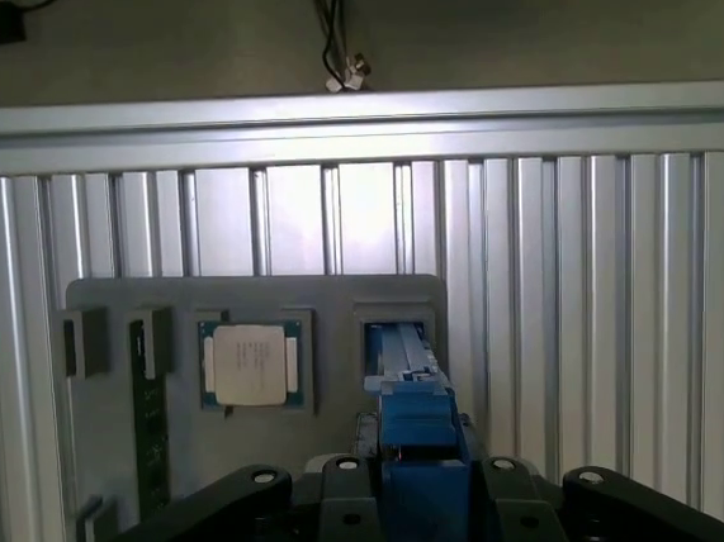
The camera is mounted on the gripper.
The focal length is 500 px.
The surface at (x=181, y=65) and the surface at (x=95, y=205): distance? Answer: The actual distance between the surface at (x=181, y=65) and the surface at (x=95, y=205) is close to 94.0cm.
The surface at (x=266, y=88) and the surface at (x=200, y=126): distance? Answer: The actual distance between the surface at (x=266, y=88) and the surface at (x=200, y=126) is close to 87.1cm.
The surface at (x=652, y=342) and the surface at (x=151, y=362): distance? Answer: The actual distance between the surface at (x=652, y=342) and the surface at (x=151, y=362) is close to 26.7cm.
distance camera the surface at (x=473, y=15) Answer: The camera depth at the surface at (x=473, y=15) is 104.4cm.
